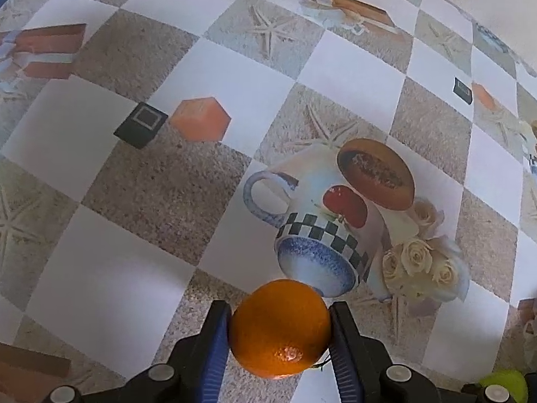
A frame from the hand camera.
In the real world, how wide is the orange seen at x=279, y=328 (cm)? About 3.5 centimeters.
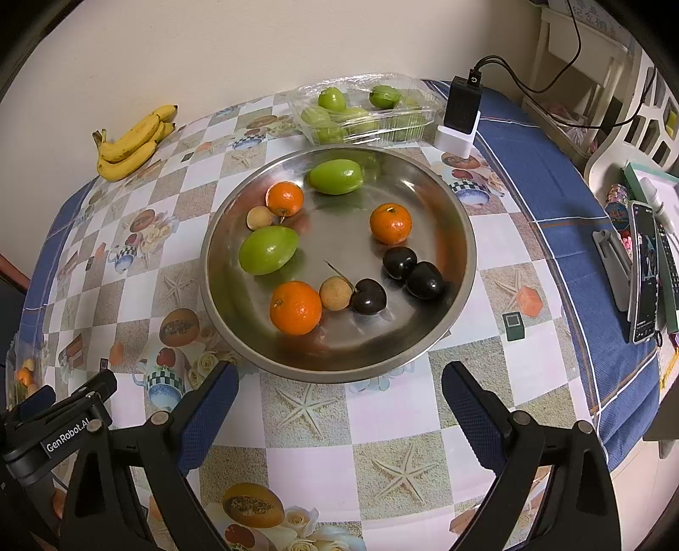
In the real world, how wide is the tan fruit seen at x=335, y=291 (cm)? About 2.4 centimeters.
